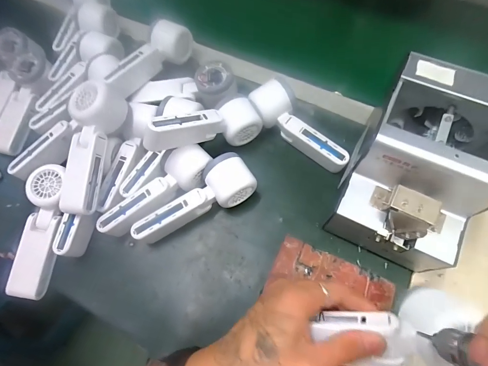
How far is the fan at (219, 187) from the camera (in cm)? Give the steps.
Edges: (130, 234), (248, 169)
Physical size ≈ 17.6 cm
Size in pixels = √((248 - 130)² + (234 - 169)²) = 135 px
Focal length ≈ 290 px
Depth = focal length · physical size / size in pixels = 290 · 17.6 / 135 = 37.8 cm
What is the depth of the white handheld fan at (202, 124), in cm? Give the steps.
Edges: (143, 144), (260, 117)
Physical size ≈ 15.9 cm
Size in pixels = √((260 - 143)² + (144 - 117)²) = 120 px
Depth = focal length · physical size / size in pixels = 290 · 15.9 / 120 = 38.4 cm
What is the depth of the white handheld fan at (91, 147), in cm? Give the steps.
Edges: (105, 82), (62, 212)
Physical size ≈ 17.6 cm
Size in pixels = √((105 - 62)² + (212 - 82)²) = 137 px
Depth = focal length · physical size / size in pixels = 290 · 17.6 / 137 = 37.3 cm
